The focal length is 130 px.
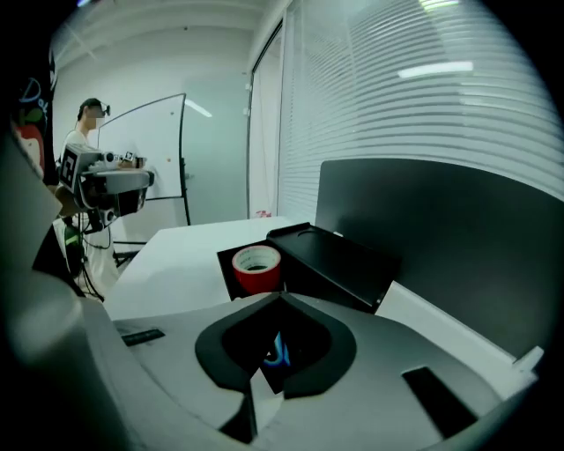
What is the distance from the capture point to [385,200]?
246mm

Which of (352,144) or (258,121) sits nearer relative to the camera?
(352,144)

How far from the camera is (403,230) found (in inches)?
8.58

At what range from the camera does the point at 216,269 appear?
0.925 ft

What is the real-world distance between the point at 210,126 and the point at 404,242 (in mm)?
1846

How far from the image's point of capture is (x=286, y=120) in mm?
656

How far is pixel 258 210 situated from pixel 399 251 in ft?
4.863

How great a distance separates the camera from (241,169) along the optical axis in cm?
146.3

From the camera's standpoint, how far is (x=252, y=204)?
157.1 cm

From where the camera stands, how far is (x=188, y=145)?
3.832 feet

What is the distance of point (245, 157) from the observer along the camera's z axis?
1439mm

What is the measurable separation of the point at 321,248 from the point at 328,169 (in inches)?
10.46

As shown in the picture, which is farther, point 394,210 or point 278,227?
point 278,227

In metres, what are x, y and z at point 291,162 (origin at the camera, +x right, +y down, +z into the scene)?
(0.049, -0.330, 0.663)

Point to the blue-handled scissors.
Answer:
(278, 351)

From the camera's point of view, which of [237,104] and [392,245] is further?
[237,104]

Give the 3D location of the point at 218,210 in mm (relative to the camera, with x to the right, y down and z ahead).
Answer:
(-760, -178, 1492)
